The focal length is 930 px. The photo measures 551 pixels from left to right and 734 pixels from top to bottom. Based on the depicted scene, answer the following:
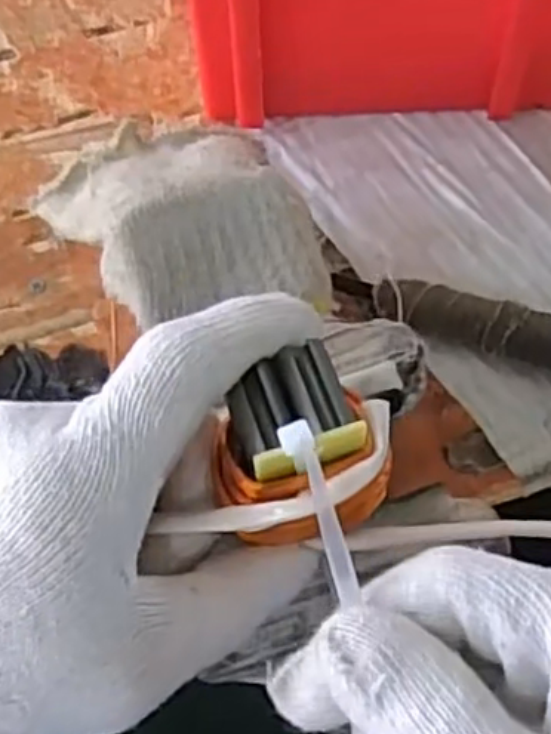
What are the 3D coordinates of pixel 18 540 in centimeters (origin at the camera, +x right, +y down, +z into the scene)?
(-6.0, 4.1, 22.1)

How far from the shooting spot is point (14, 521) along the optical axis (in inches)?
8.68

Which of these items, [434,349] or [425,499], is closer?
[425,499]

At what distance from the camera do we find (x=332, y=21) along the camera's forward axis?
47.4 cm

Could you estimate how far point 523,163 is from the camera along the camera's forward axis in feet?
1.68

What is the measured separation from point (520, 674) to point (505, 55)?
0.36m

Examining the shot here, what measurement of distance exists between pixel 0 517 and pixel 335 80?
0.36 m

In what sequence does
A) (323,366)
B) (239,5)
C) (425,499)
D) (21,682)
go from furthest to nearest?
(239,5), (425,499), (323,366), (21,682)

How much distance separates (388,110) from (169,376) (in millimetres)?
343

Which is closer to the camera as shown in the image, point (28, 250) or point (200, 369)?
point (200, 369)

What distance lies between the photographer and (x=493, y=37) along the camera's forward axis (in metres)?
0.48

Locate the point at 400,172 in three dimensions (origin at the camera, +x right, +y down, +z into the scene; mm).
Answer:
(69, -106, 512)

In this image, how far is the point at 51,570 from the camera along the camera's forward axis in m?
0.22

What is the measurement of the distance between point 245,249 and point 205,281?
2.1cm

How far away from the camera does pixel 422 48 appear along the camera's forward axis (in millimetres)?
490

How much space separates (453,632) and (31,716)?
0.352 feet

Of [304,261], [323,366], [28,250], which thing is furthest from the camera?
[28,250]

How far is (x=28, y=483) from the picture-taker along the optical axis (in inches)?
8.71

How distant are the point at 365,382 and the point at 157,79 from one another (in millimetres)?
307

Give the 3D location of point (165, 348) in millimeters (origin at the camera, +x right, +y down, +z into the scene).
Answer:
(-28, -5, 237)

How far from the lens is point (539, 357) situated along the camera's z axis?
43.8 cm

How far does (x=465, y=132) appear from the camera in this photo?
526mm

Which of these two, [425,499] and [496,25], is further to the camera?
[496,25]
